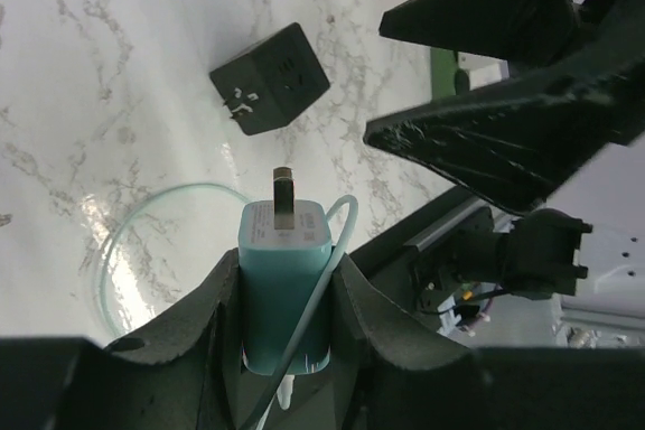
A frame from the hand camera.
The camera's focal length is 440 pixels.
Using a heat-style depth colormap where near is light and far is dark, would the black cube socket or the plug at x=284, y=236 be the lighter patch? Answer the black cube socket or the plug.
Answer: the plug
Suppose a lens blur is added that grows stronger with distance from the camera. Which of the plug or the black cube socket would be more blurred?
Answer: the black cube socket
